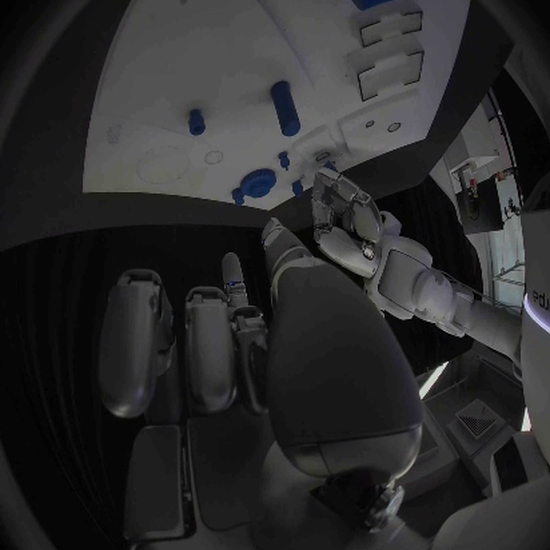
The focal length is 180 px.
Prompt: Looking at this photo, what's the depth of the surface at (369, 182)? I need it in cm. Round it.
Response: about 45 cm

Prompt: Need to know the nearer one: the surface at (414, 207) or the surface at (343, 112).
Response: the surface at (343, 112)

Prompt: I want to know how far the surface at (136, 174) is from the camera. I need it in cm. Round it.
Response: about 16 cm

